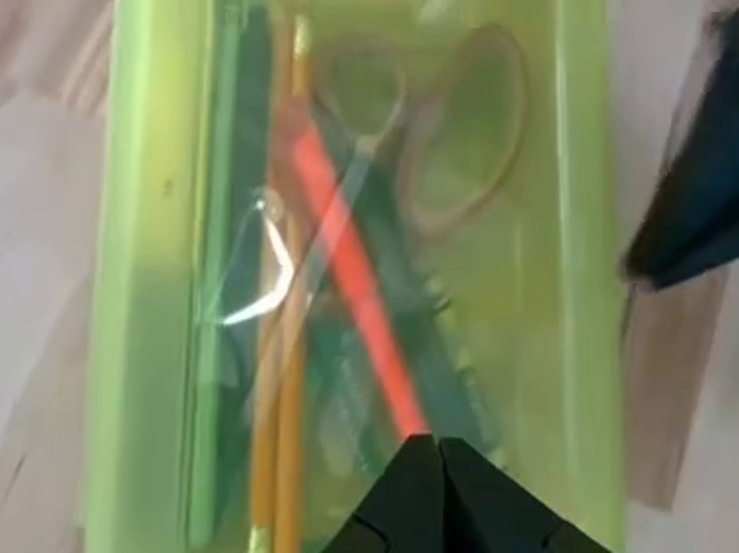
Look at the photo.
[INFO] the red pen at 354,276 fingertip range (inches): 4.5
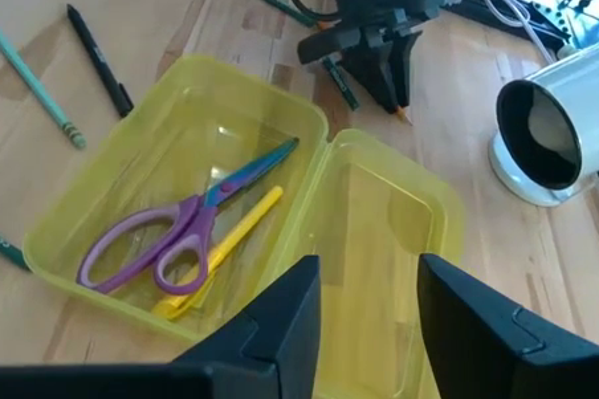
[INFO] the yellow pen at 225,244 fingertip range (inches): 8.6
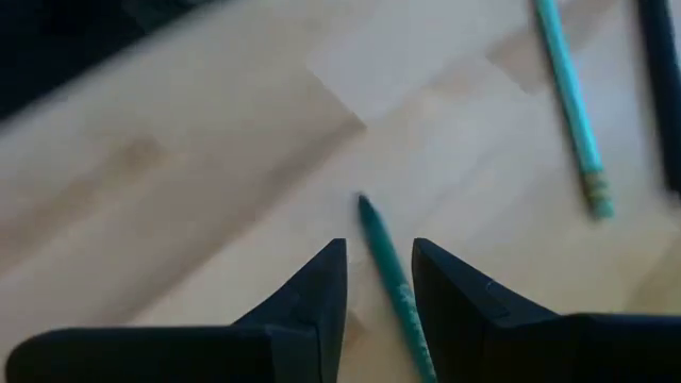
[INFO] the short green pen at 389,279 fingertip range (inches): 0.9
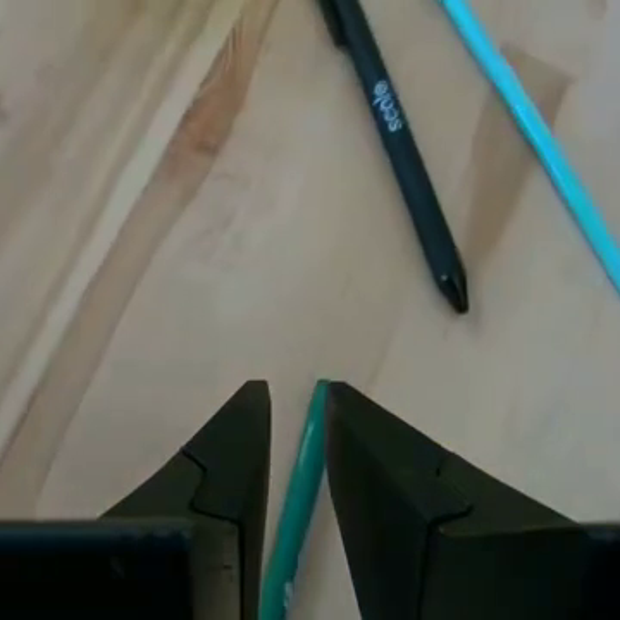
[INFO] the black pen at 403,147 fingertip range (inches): 4.5
